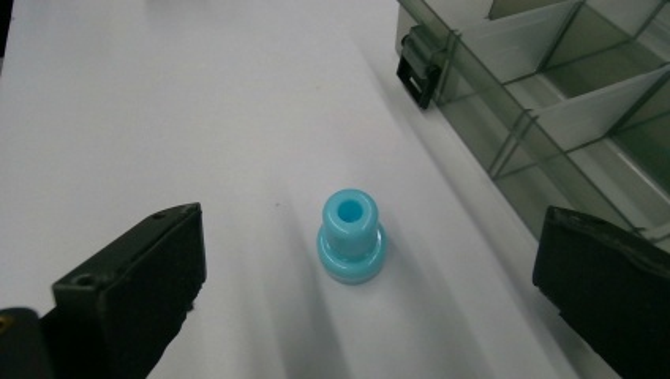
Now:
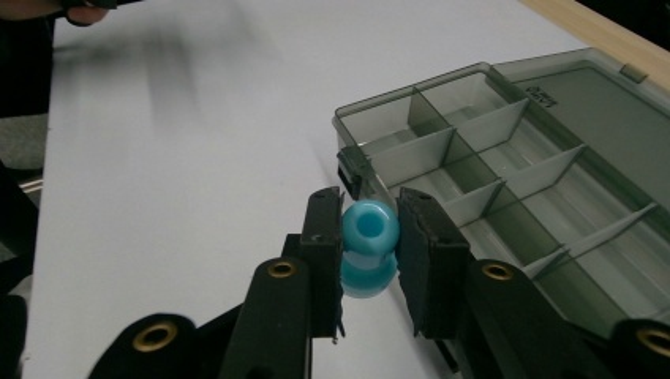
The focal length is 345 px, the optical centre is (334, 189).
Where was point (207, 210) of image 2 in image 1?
[216, 119]
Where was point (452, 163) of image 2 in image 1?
[564, 61]
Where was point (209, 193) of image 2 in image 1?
[218, 98]
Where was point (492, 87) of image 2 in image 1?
out of view
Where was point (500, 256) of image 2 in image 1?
[639, 189]
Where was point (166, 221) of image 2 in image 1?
[160, 131]
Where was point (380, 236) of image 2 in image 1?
moved
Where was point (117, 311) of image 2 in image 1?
[89, 244]
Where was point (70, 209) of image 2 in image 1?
[33, 113]
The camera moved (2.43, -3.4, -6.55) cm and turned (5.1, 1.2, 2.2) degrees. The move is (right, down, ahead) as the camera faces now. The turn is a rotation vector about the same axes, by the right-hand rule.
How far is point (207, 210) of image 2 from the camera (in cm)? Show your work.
Same point in image 1: (216, 119)
Lens distortion: small
Without the rotation = (216, 119) rotated by (-5.1, -1.2, -2.2) degrees = (208, 155)
Disparity in y = 155 - 210 = -55 px
Pixels from centre = 155 - 189 = -34 px
Depth = (focal length * move down - pixels from centre * move ahead) / disparity = (345 * (-3.4) - (-34) * (-6.55)) / (-55) = (-1173 - 222.7) / (-55) = -1395.7 / (-55) = 25.4 cm
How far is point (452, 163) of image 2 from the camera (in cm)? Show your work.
Same point in image 1: (564, 61)
Lens distortion: small
Without the rotation = (564, 61) rotated by (-5.1, -1.2, -2.2) degrees = (543, 88)
Disparity in x = 543 - 452 = 91 px
Pixels from centre = 543 - 334 = 209 px
Depth = (focal length * move right - pixels from centre * move ahead) / disparity = (345 * 2.43 - 209 * (-6.55)) / 91 = (838.35 - (-1368.95)) / 91 = 2207.3 / 91 = 24.3 cm
